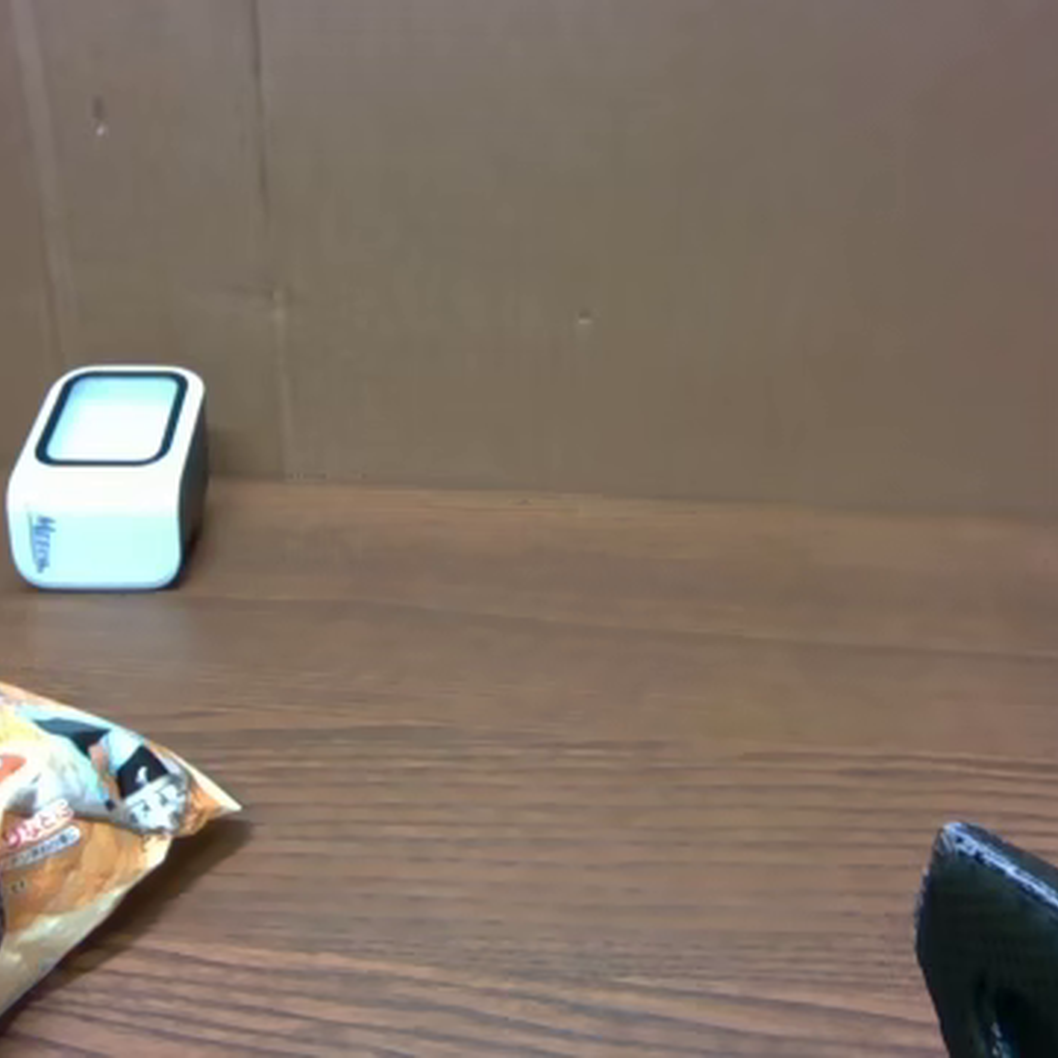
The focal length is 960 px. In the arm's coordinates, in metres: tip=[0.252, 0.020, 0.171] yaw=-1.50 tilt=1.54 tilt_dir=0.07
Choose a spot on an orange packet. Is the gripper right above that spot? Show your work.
Orange packet: at (7, 794)
Where the gripper would land: below the image
Gap right in the image ≈ -0.128 m
Gap up in the image ≈ 0.141 m
Image right, in the arm's axes = (cos(yaw), sin(yaw)) = (cos(-1.50), sin(-1.50)) = (0.071, -0.997)
Image up, in the arm's axes = (-sin(yaw), cos(yaw)) = (0.997, 0.071)
Move = gap right × image right + gap up × image up = -0.128 × (0.071, -0.997) + 0.141 × (0.997, 0.071) = (0.131, 0.138) m
New position = tip + move = (0.252, 0.020) + (0.131, 0.138) = (0.383, 0.158) m
Distance to move = √(0.131² + 0.138²) = 0.190 m
Lined up (within 0.02 m)? 0.190 ≥ 0.02, so no
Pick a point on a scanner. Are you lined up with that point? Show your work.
Scanner: at (104, 477)
Where the gripper would land: below the image
Gap right in the image ≈ -0.182 m
Gap up in the image ≈ 0.381 m
Image right, in the arm's axes = (cos(yaw), sin(yaw)) = (cos(-1.50), sin(-1.50)) = (0.071, -0.997)
Image up, in the arm's axes = (-sin(yaw), cos(yaw)) = (0.997, 0.071)
Move = gap right × image right + gap up × image up = -0.182 × (0.071, -0.997) + 0.381 × (0.997, 0.071) = (0.367, 0.209) m
New position = tip + move = (0.252, 0.020) + (0.367, 0.209) = (0.619, 0.229) m
Distance to move = √(0.367² + 0.209²) = 0.422 m
Lined up (within 0.02 m)? 0.422 ≥ 0.02, so no
